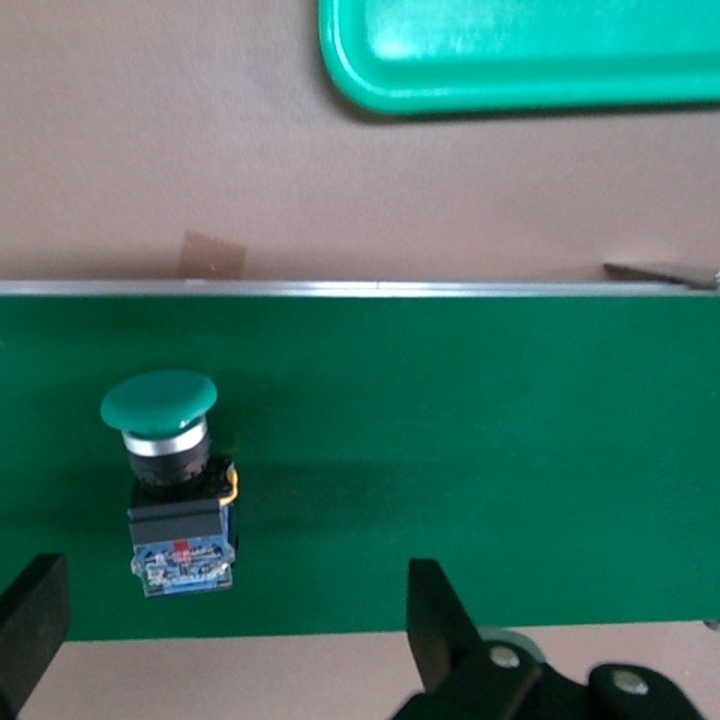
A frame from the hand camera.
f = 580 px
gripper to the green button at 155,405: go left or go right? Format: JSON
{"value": "left"}

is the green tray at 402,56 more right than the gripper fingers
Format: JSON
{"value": true}

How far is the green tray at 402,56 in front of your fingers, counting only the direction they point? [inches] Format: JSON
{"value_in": 4.0}

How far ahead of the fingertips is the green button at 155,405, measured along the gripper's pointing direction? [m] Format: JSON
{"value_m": 0.032}

